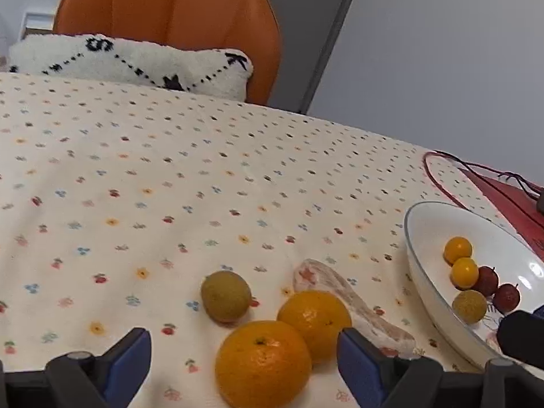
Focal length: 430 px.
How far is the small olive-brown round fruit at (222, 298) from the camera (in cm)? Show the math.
Real size ~ 2.6 cm
Edges: (203, 308), (248, 286)
Size in the image = sqrt((248 - 203)**2 + (308 - 286)**2) = 50 px
Depth = focal length * real size / size in the image = 430 * 2.6 / 50 = 22.4 cm
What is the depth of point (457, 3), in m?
1.143
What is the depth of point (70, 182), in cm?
28.0
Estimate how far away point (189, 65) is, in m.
0.775
